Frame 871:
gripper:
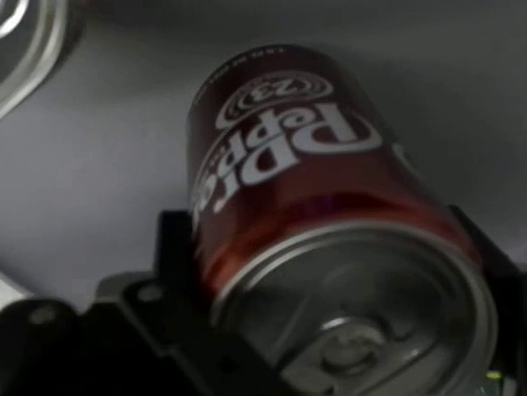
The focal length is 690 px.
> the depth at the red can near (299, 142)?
About 5.8 inches.
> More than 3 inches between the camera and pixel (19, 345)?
Yes.
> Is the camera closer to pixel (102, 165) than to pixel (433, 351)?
No.
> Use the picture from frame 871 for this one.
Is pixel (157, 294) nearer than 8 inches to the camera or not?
Yes.
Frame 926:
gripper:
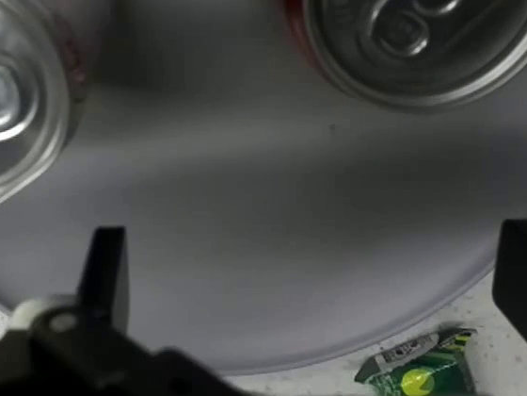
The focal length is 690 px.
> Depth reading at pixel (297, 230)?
About 11.3 inches.
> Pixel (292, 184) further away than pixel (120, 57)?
Yes.
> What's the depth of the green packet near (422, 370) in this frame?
About 12.4 inches.
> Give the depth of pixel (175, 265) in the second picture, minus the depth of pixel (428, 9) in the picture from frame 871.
2.4 inches.
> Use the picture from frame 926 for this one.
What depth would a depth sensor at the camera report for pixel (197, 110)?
About 10.1 inches.
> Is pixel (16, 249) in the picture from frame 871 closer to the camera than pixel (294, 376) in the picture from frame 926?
Yes.
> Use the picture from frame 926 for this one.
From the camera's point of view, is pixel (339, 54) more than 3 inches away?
Yes.
